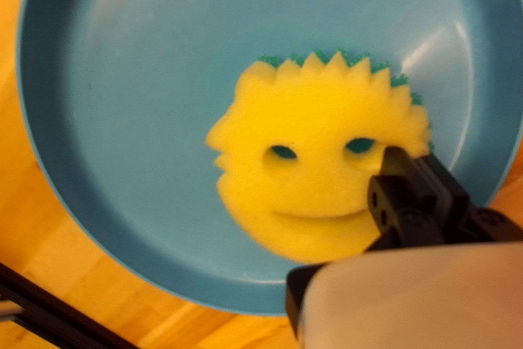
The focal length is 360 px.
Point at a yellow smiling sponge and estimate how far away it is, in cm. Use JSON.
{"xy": [302, 135], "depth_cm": 15.0}
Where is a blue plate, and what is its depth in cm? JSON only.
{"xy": [132, 65], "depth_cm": 19.0}
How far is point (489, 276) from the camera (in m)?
0.071
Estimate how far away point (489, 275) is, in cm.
7.2
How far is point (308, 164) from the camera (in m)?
0.156
